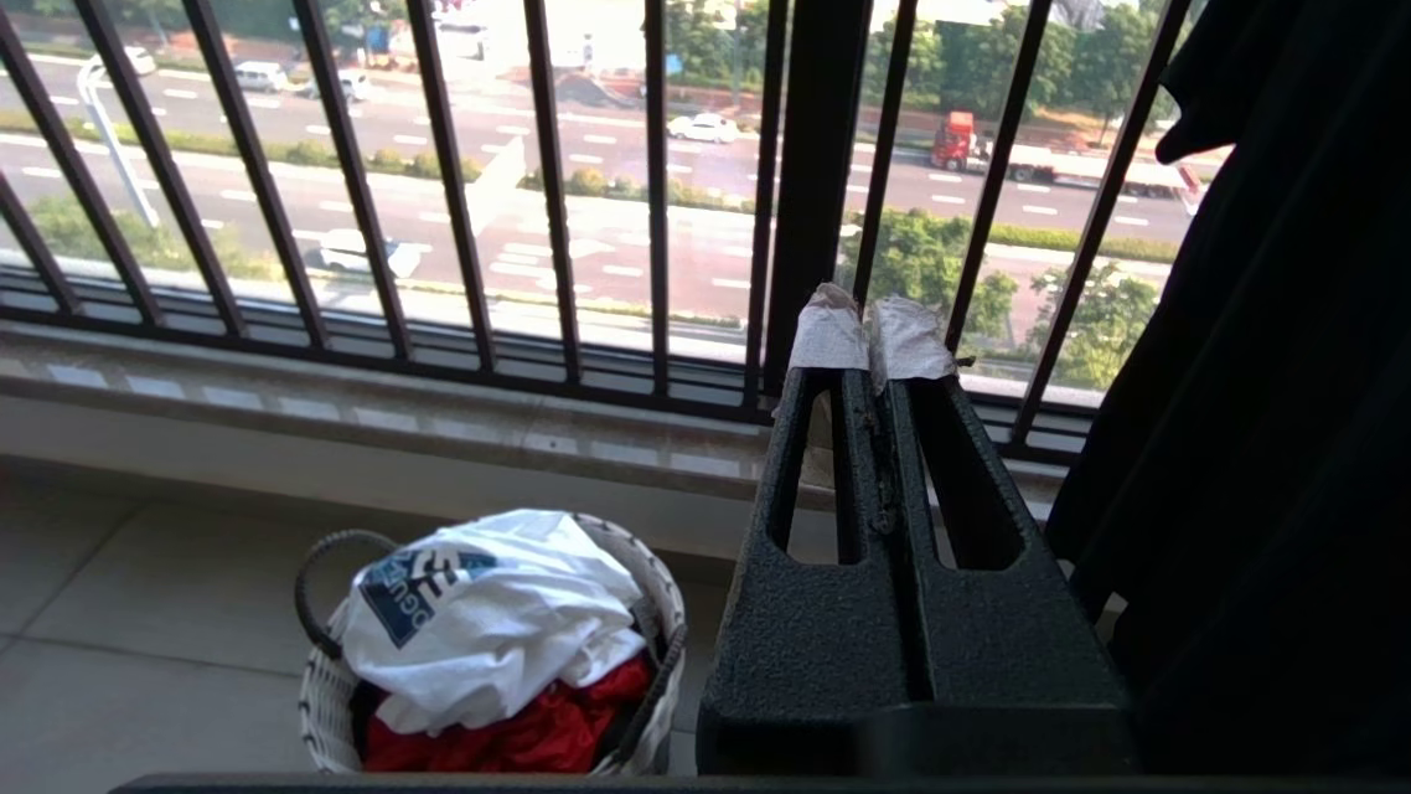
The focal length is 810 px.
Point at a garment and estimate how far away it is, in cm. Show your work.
Position in the image: (497, 614)
Opposite edges: (452, 528), (524, 705)
Apparent span = √((524 − 452)² + (705 − 528)²) = 191 px
Physical span ≈ 19.5 cm
Distance = focal length × physical span ÷ apparent span = 810 × 19.5 ÷ 191 = 82.7 cm
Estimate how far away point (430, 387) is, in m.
1.203
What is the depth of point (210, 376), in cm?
118.9
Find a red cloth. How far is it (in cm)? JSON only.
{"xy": [521, 740], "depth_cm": 75.0}
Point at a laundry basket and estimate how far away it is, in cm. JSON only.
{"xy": [330, 694], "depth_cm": 82.8}
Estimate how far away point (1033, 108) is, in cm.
86.7
